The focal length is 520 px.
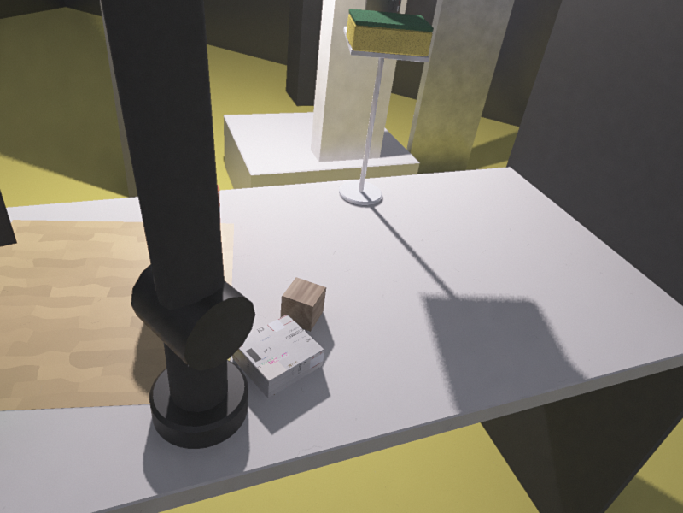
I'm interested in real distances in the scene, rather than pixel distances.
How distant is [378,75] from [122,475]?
2.127ft

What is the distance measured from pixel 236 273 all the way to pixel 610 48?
706 millimetres

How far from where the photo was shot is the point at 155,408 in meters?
0.506

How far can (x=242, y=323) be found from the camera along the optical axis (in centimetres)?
46.1

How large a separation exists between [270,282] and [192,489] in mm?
305

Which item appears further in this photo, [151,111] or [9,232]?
[9,232]

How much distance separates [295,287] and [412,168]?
144.6 cm

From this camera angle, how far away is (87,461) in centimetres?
49.1

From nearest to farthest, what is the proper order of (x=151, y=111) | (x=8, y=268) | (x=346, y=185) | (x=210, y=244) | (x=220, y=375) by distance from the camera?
(x=151, y=111) → (x=210, y=244) → (x=220, y=375) → (x=8, y=268) → (x=346, y=185)

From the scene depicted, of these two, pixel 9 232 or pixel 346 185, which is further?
pixel 346 185

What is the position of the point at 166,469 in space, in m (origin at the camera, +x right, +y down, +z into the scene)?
(-0.167, 0.202, 0.494)

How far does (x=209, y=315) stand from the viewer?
420mm

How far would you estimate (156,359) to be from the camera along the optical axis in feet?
1.957

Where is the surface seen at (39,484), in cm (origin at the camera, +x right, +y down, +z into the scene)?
(-27.3, 20.6, 46.9)

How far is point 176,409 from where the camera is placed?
50.6cm

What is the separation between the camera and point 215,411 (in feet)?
1.672

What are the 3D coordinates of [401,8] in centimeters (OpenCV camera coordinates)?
(19.4, -79.8, 167.1)

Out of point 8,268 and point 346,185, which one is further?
point 346,185

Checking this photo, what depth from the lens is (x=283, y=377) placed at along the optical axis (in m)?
0.569

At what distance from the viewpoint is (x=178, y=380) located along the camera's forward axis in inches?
19.00

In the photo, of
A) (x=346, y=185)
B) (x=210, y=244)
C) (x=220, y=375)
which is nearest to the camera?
(x=210, y=244)

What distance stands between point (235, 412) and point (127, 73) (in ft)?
1.097

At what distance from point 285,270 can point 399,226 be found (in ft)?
0.764
